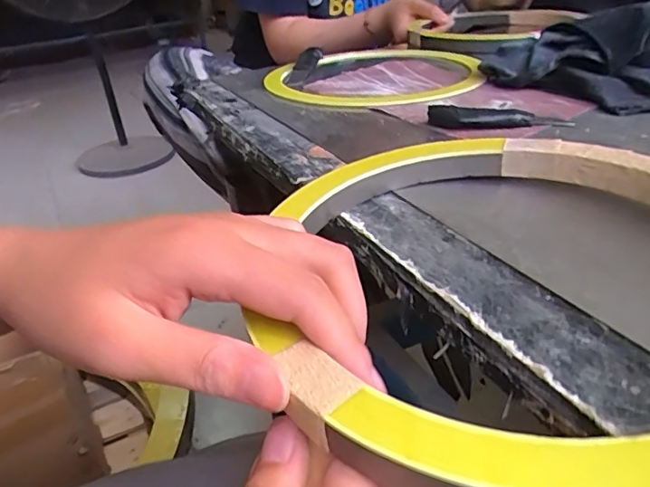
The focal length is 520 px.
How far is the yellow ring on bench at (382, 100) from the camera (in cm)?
53.6
